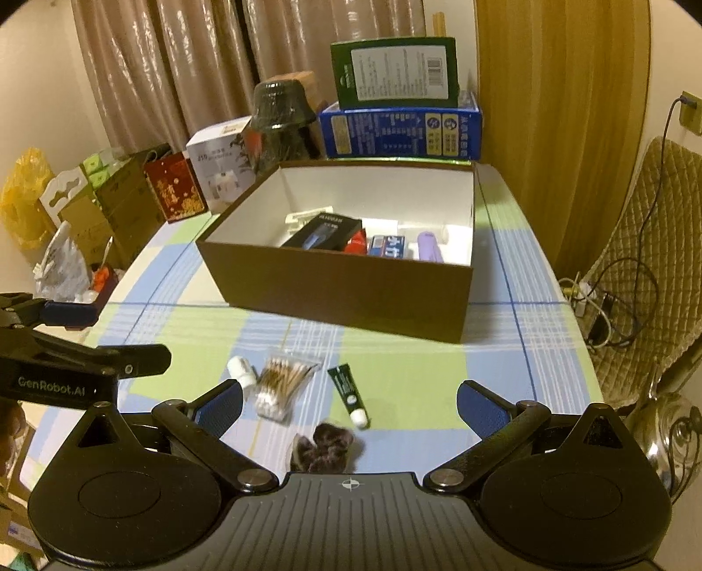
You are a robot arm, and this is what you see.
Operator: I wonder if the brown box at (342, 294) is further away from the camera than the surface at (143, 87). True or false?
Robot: False
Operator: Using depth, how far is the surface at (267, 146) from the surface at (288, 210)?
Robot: About 0.130 metres
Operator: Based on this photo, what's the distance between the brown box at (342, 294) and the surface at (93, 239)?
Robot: About 1.236 metres
